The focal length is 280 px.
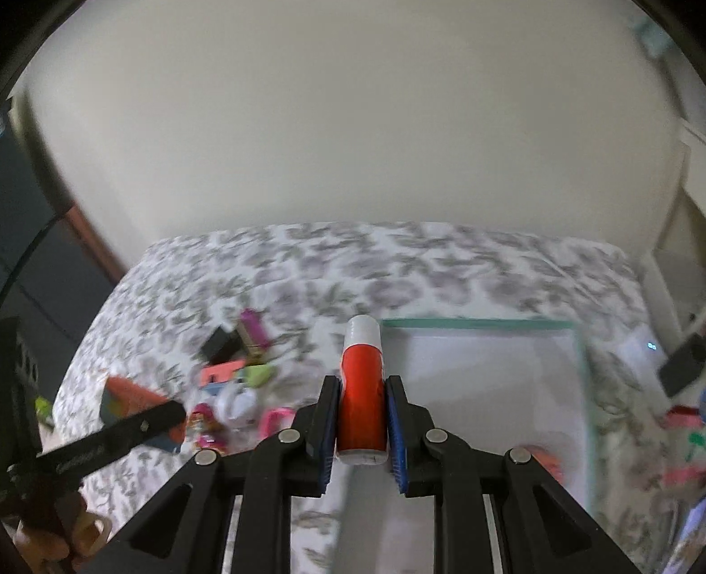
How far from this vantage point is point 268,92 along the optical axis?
0.376m

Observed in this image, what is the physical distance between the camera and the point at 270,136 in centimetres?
44.0

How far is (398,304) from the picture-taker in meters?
0.347

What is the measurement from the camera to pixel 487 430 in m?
0.217

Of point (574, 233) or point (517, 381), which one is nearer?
point (517, 381)

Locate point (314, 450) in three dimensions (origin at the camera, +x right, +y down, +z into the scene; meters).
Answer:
(-0.012, 0.048, 0.071)

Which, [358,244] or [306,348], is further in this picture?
[358,244]

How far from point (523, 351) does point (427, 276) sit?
0.538 feet

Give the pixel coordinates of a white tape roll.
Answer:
(237, 404)

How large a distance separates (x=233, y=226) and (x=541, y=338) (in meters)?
0.671

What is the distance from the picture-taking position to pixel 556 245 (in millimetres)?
350

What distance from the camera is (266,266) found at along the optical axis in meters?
0.473

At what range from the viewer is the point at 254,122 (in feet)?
1.398

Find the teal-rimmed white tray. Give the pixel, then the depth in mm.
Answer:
(471, 325), 279 mm

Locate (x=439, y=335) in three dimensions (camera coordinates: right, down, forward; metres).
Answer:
(0.098, 0.054, 0.299)

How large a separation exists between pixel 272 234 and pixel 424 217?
0.973 ft

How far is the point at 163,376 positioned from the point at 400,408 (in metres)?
0.438

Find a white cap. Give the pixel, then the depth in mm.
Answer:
(363, 333), 137 mm

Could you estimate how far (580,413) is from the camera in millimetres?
189

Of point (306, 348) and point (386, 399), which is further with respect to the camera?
point (306, 348)

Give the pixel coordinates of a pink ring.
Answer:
(275, 419)
